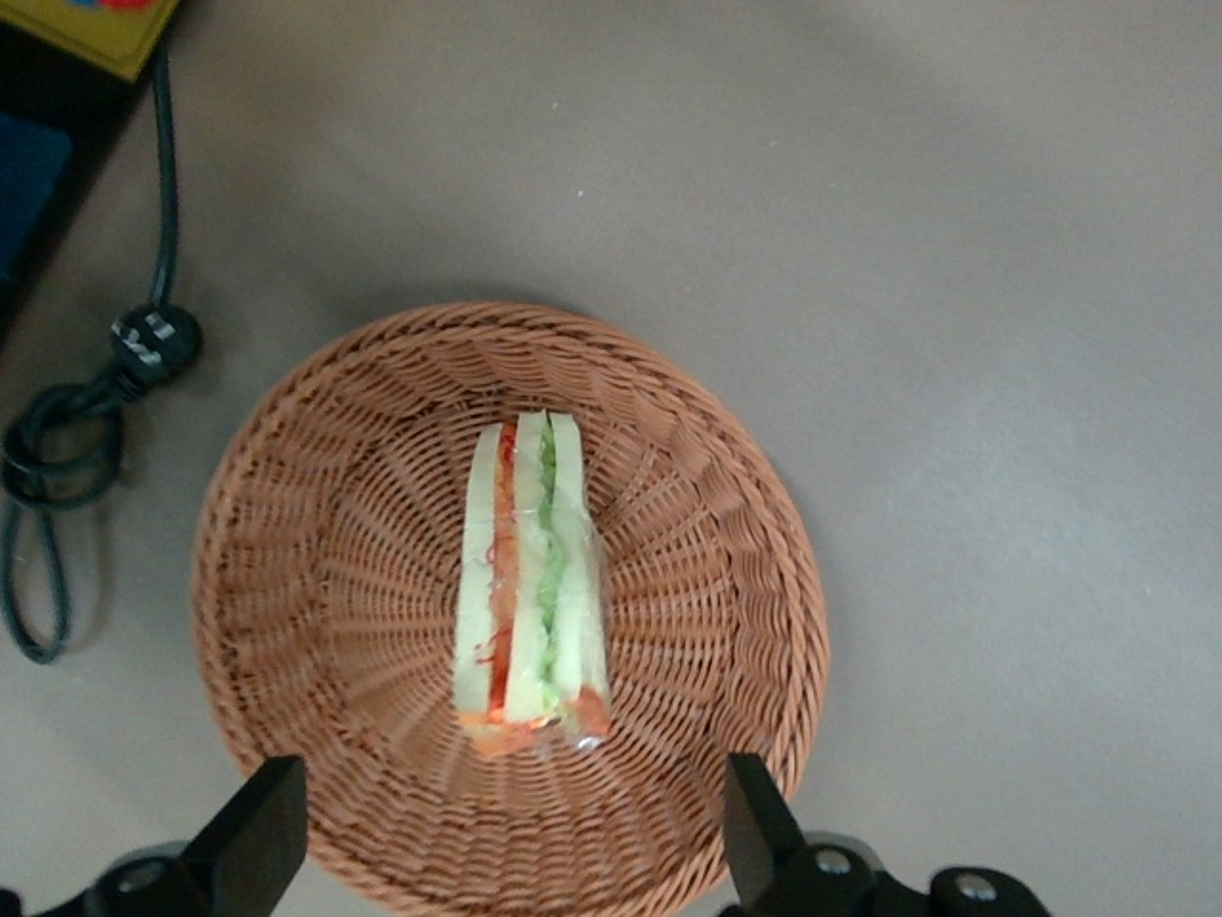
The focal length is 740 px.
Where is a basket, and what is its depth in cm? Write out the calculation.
Position in the image: (289, 572)
Edge pixels: (193, 609), (823, 609)
Span in pixels = 823 − 193 = 630 px
Actual span ≈ 29.0 cm
Distance = focal length × actual span ÷ span in pixels = 740 × 29.0 ÷ 630 = 34.1 cm
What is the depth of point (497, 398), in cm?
35.6
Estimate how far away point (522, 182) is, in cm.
35.4
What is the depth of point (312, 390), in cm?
32.7
